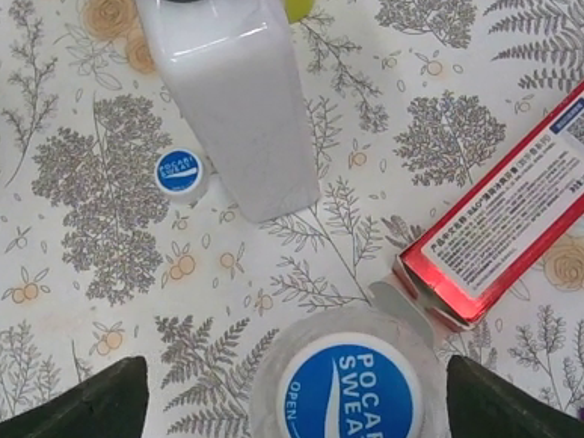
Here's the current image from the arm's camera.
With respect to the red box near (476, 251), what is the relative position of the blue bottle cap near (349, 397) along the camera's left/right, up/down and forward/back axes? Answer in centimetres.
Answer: left 7.6 cm, down 4.1 cm, back 17.6 cm
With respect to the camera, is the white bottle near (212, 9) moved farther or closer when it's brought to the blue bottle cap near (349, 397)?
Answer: closer
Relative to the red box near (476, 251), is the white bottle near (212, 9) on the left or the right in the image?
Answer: left
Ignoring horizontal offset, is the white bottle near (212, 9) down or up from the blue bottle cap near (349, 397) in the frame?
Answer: up
